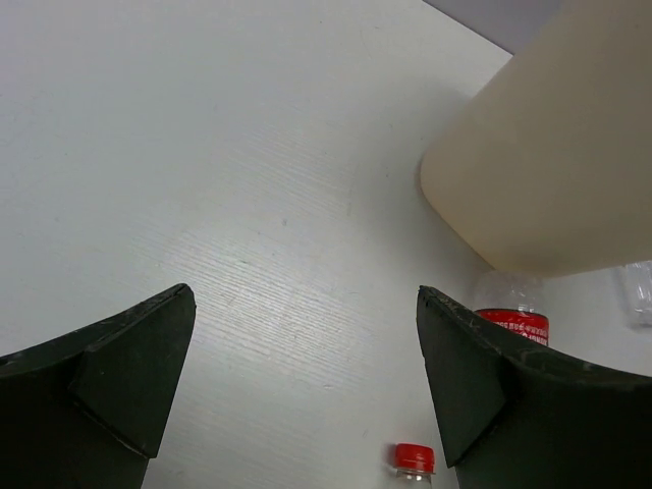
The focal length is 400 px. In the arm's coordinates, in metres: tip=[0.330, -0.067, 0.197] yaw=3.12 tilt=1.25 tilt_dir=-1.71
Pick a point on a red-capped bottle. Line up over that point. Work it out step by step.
Red-capped bottle: at (507, 300)
Where the gripper would land: (235, 344)
Error right in the image ≈ 0.217 m
Error up in the image ≈ 0.039 m
Image right, in the arm's axes = (cos(yaw), sin(yaw)) = (cos(3.12), sin(3.12)) = (-1.000, 0.022)
Image up, in the arm's axes = (-sin(yaw), cos(yaw)) = (-0.022, -1.000)
Move = error right × image right + error up × image up = 0.217 × (-1.000, 0.022) + 0.039 × (-0.022, -1.000) = (-0.218, -0.034) m
Goal = tip + move = (0.330, -0.067) + (-0.218, -0.034) = (0.112, -0.101) m
Distance to move = √((-0.218)² + (-0.034)²) = 0.221 m
Lined up to begin with (within 0.02 m)? 0.221 ≥ 0.02, so no
